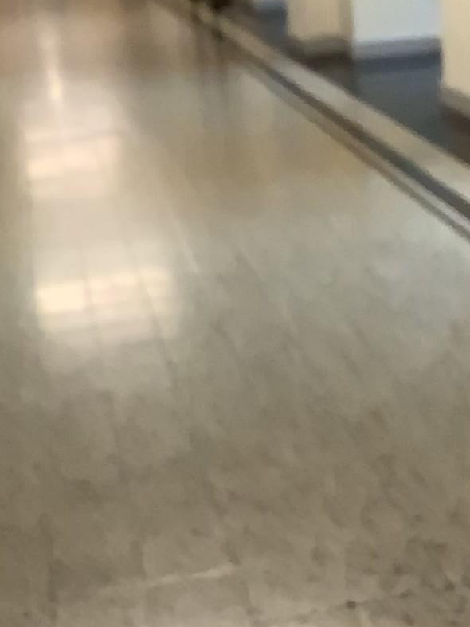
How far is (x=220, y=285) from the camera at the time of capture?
4560 millimetres

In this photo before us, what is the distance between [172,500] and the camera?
10.4 feet

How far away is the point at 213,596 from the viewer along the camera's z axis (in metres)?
2.76

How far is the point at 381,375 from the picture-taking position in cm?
373

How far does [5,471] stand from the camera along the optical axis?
11.1 ft
